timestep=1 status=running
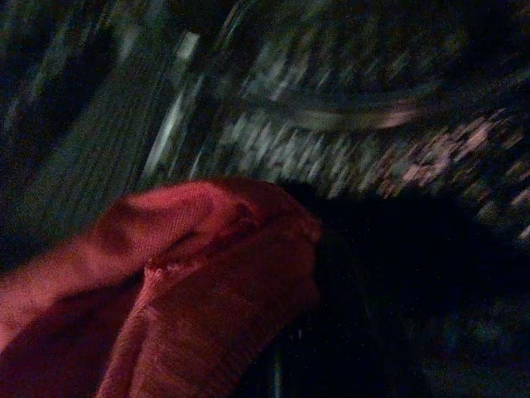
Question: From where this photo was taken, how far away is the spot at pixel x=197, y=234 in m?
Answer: 0.101 m

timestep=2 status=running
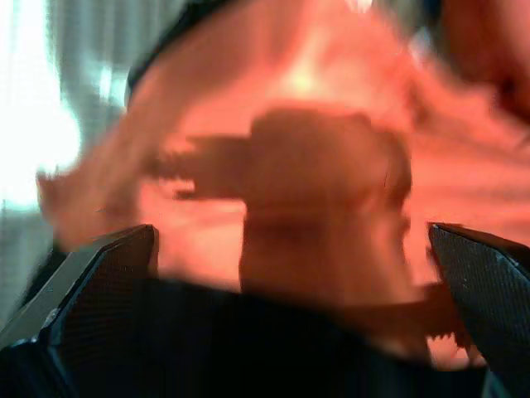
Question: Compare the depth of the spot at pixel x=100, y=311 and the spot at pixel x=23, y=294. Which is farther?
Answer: the spot at pixel x=23, y=294

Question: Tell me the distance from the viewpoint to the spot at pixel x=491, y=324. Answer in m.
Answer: 0.079 m

